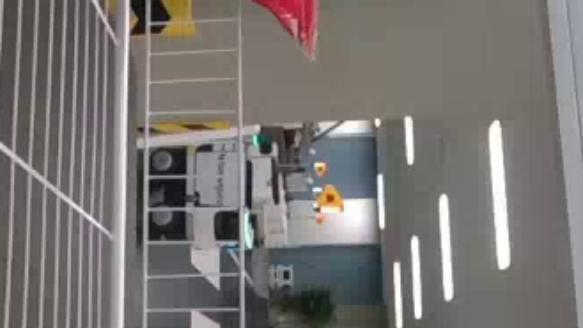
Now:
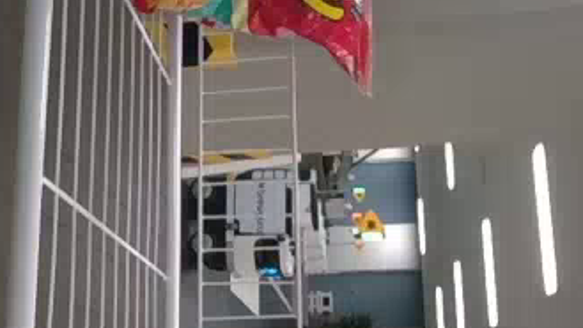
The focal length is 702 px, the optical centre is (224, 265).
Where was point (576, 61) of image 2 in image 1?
[528, 37]
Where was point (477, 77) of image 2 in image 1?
[432, 51]
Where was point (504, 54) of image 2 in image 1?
[458, 28]
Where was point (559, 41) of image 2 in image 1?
[511, 17]
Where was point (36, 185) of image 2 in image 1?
out of view
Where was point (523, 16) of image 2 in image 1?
out of view
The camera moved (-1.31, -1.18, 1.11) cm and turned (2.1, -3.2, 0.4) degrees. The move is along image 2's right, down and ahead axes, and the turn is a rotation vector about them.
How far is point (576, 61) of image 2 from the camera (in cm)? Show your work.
Match in image 1: (528, 37)
Lens distortion: small
With the camera's turn undone = (528, 37) rotated by (-2.1, 3.2, -0.4) degrees = (570, 57)
Disparity in x = 570 - 576 = -6 px, too small to triangulate
Estimated depth: about 179.1 cm
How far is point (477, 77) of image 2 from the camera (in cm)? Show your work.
Match in image 1: (432, 51)
Lens distortion: small
With the camera's turn undone = (432, 51) rotated by (-2.1, 3.2, -0.4) degrees = (472, 74)
Disparity in x = 472 - 477 = -5 px, too small to triangulate
Estimated depth: about 187.6 cm
